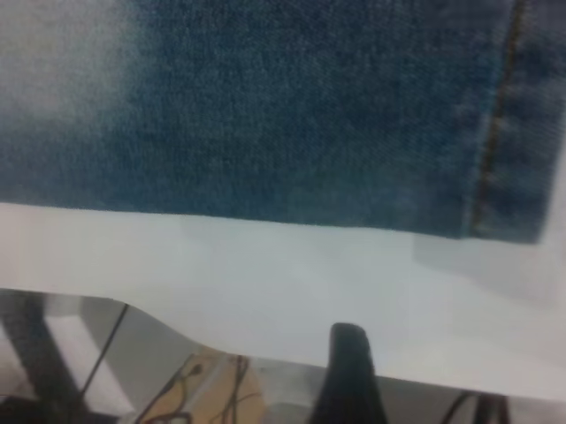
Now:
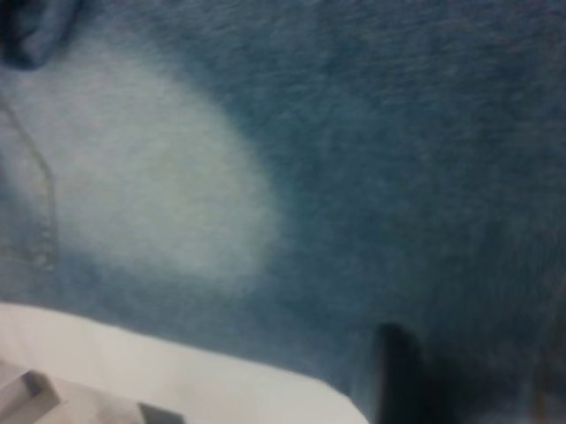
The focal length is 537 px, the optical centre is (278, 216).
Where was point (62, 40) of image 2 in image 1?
out of view
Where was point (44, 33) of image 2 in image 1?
out of view
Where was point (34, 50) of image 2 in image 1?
out of view
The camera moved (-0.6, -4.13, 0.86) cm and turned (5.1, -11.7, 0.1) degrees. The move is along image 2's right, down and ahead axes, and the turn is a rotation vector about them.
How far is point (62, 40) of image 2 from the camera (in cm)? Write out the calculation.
Same point in image 1: out of view, so can't triangulate
Estimated depth ≈ 18.3 cm
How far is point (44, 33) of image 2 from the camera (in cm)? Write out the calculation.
Same point in image 1: out of view, so can't triangulate
Estimated depth ≈ 18.0 cm
